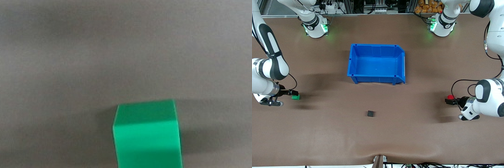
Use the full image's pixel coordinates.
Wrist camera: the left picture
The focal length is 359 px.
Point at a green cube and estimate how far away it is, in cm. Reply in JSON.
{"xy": [148, 140], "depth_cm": 19.8}
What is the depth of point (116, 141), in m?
0.20
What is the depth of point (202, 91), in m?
0.22
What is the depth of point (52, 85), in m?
0.22
